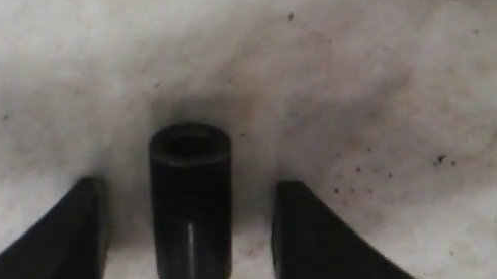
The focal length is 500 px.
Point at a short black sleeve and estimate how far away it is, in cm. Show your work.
Location: (191, 205)
Endpoints: (152, 209), (231, 209)
Size in pixels = 231 - 152 = 79 px
Physical size ≈ 1.7 cm
Distance = focal length · physical size / size in pixels = 500 · 1.7 / 79 = 10.8 cm
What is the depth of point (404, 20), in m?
0.11
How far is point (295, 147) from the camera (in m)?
0.12
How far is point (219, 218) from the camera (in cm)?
10.8
